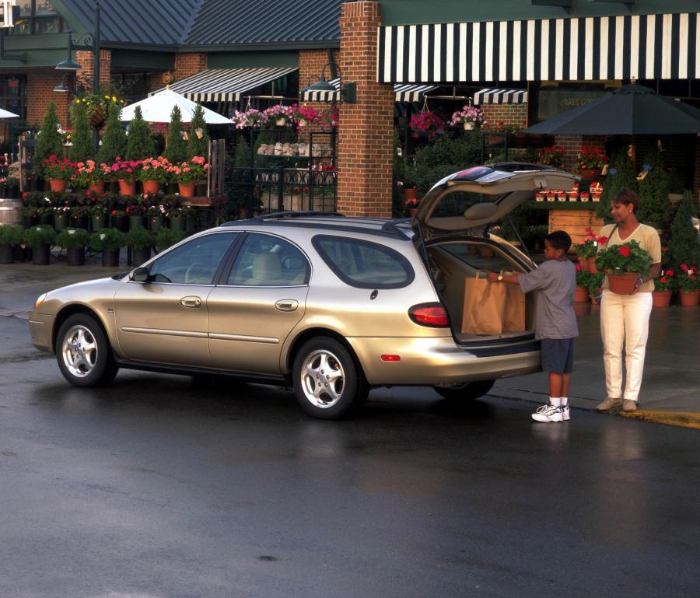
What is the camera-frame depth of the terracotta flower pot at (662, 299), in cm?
1671.9
